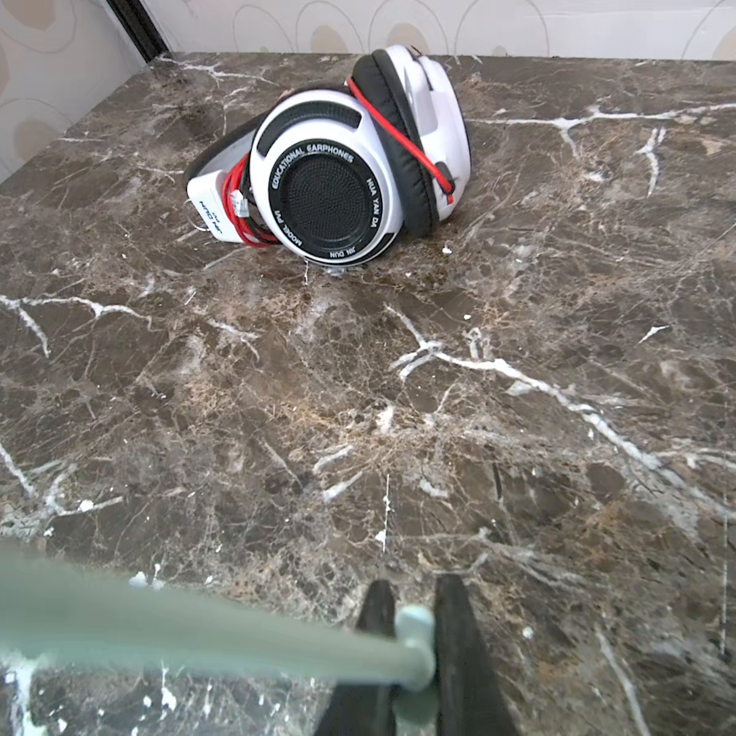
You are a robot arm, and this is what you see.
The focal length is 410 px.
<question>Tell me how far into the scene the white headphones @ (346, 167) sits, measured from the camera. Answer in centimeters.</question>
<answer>roughly 23.2cm</answer>
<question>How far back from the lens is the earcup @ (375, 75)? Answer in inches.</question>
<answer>roughly 8.9in</answer>
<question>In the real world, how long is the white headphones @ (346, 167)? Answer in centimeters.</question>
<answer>roughly 18.7cm</answer>
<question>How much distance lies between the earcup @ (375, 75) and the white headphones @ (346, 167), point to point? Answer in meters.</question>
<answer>roughly 0.049m</answer>
